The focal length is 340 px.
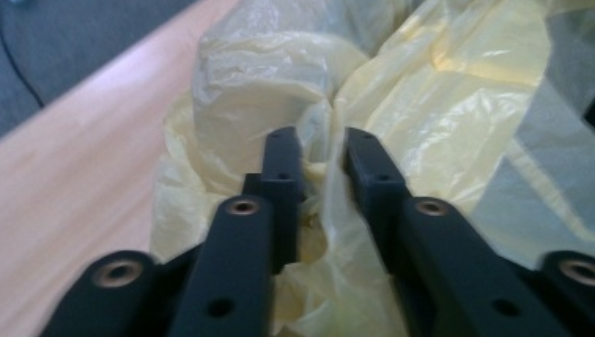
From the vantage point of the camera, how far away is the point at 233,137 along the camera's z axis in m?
0.17

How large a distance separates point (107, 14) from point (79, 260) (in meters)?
1.22

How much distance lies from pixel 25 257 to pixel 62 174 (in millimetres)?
89

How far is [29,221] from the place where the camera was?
0.35m

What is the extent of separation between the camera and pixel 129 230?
353 mm

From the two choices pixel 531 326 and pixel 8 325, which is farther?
pixel 8 325

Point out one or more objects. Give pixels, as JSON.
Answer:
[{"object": "film", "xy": [328, 214]}]

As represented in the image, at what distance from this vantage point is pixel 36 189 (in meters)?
0.36

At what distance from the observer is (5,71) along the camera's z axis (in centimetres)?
111.0

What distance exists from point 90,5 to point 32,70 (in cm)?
32.5

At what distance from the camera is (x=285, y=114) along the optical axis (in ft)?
0.52

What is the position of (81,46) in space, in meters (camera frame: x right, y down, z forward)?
(-0.751, -0.424, 1.178)

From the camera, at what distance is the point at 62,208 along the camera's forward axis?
354 mm

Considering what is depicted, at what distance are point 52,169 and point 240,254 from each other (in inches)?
15.68

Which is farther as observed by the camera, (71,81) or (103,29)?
(103,29)

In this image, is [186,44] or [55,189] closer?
[55,189]

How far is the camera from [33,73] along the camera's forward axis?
1120 millimetres

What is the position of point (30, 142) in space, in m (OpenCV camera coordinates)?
(-0.297, -0.029, 0.379)
